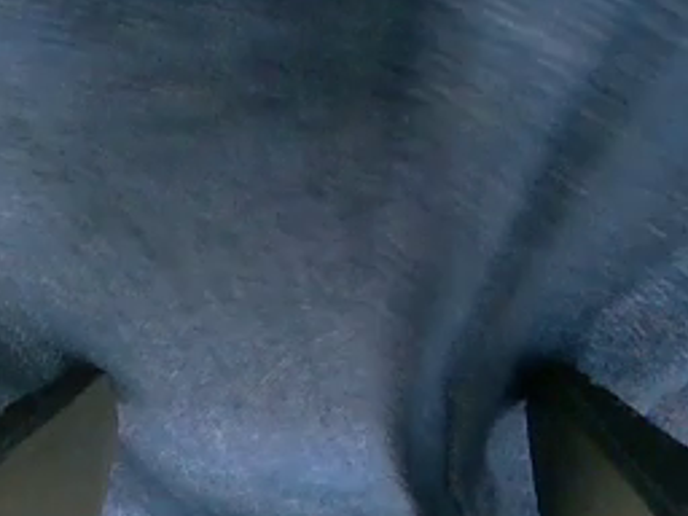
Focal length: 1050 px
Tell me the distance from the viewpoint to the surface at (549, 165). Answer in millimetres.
Around 105 millimetres
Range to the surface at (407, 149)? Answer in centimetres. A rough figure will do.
Around 10 centimetres
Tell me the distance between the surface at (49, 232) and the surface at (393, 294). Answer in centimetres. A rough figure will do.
Around 4 centimetres
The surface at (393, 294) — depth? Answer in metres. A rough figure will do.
Around 0.12 metres
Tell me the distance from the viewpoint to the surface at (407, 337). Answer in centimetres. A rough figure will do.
Around 12 centimetres
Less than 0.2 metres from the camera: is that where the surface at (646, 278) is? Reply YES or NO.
YES
